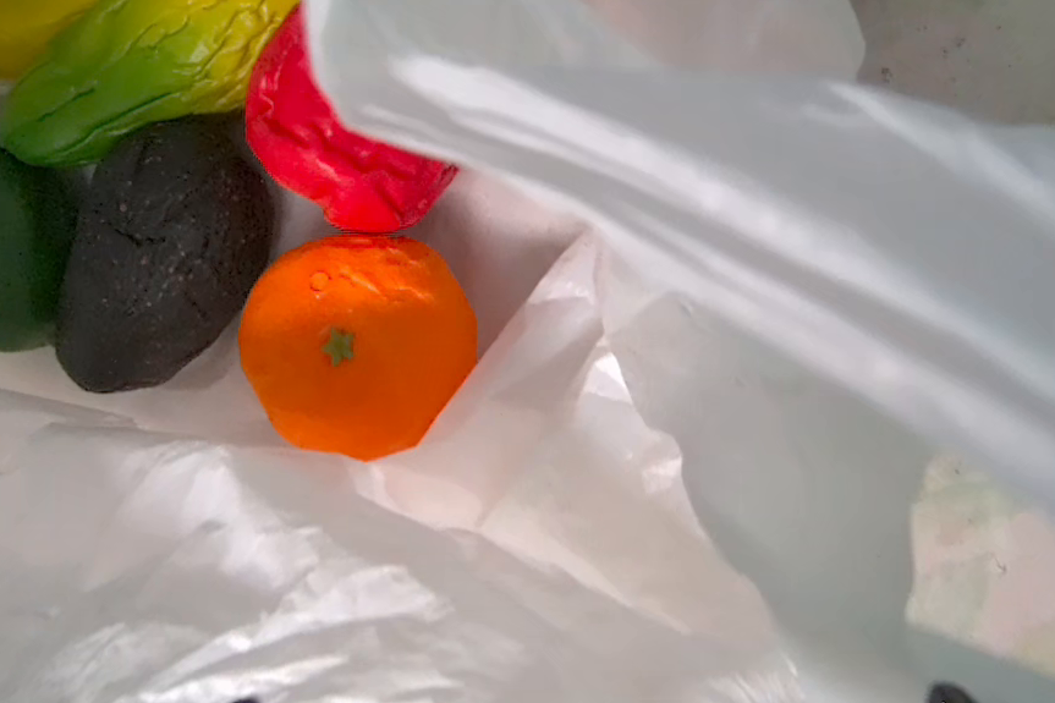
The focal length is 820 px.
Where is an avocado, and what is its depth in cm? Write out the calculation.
Location: (164, 252)
Endpoints: (154, 385), (185, 117)
Apparent span = sqrt((185 - 154)^2 + (385 - 117)^2) = 270 px
Actual span ≈ 8.6 cm
Distance from the camera = focal length * actual span / apparent span = 820 * 8.6 / 270 = 26.1 cm
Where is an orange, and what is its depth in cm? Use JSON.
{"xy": [357, 344], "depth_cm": 26.3}
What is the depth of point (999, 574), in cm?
26.3
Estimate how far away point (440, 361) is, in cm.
26.8
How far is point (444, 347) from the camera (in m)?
0.268
